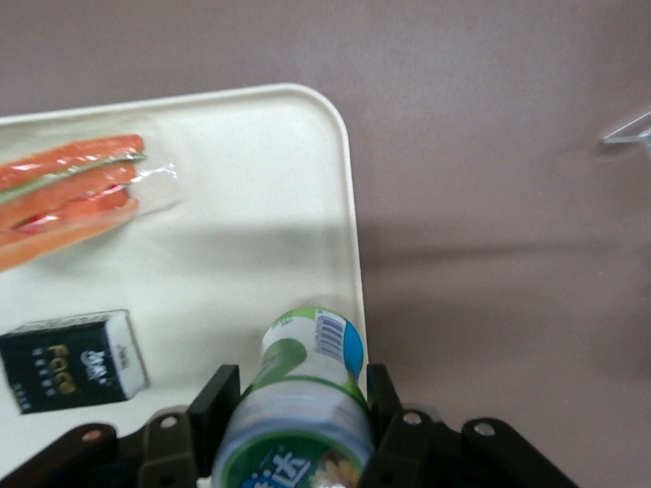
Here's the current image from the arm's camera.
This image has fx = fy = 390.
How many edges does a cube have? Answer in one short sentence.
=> A cube has twelve edges.
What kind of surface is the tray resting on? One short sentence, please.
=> It rests on a plain brownish-grey surface.
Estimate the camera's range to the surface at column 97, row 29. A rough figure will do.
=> 226 mm.
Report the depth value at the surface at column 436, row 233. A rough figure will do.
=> 240 mm.
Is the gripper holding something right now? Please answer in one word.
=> Yes
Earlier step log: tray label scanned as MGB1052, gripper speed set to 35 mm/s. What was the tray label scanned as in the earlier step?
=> It was MGB1052.
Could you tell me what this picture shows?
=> A black gripper holds a green-lidded plastic container over the edge of a cream tray, which also has a dark, white-ended box and an orange sandwich-like item in clear wrapping on it.
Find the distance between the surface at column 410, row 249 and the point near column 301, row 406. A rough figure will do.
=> 142 mm.
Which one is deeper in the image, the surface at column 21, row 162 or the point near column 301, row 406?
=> The surface at column 21, row 162.
